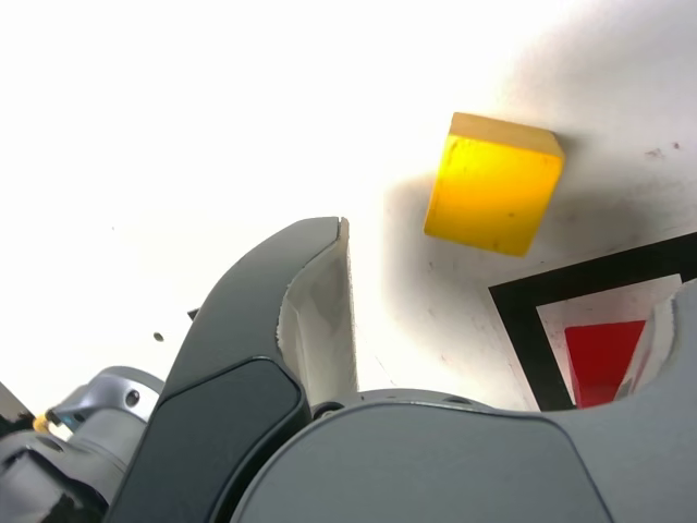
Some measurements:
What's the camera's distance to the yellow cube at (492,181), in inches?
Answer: Around 5.9 in.
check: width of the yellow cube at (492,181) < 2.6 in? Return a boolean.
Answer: True
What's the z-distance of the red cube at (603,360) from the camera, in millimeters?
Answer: Around 191 mm.
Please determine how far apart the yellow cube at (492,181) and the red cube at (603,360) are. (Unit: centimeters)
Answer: Around 10.6 cm.
